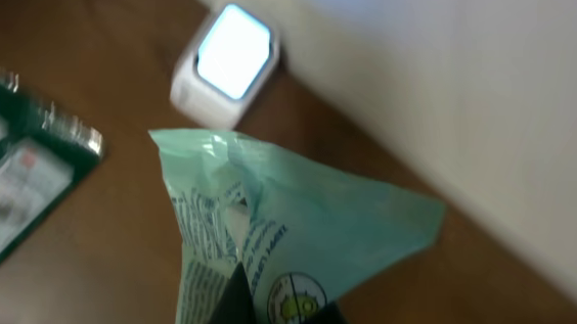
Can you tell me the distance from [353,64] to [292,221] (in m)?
0.399

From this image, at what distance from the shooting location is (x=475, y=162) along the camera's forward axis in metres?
0.488

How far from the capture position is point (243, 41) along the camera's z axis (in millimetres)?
388

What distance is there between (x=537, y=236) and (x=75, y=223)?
0.685m

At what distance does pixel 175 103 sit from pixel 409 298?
0.434 metres

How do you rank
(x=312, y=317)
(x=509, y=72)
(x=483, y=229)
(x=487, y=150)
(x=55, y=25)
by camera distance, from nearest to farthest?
1. (x=312, y=317)
2. (x=509, y=72)
3. (x=55, y=25)
4. (x=487, y=150)
5. (x=483, y=229)

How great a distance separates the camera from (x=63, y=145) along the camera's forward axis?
1.184ft

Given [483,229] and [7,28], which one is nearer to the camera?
[7,28]

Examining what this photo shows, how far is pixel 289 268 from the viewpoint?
3.01 inches

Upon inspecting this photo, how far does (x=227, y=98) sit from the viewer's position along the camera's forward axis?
1.273 ft

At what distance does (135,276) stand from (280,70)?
1.113ft

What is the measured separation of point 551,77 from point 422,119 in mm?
151

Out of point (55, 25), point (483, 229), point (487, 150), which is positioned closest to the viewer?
point (55, 25)

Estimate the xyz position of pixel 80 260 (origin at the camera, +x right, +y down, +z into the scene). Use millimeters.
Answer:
(-229, 108, 350)

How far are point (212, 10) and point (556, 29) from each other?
40.0 centimetres

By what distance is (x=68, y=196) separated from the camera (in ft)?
1.174

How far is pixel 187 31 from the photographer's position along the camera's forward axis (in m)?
0.455

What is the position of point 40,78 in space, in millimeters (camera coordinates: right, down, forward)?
(-291, -98, 373)

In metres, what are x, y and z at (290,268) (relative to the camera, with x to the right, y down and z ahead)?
(0.000, 0.025, 0.076)

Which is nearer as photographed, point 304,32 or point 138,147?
point 138,147

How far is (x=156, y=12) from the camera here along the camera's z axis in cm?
44.4

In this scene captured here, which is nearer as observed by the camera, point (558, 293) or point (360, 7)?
point (360, 7)

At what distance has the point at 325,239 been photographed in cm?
8.2
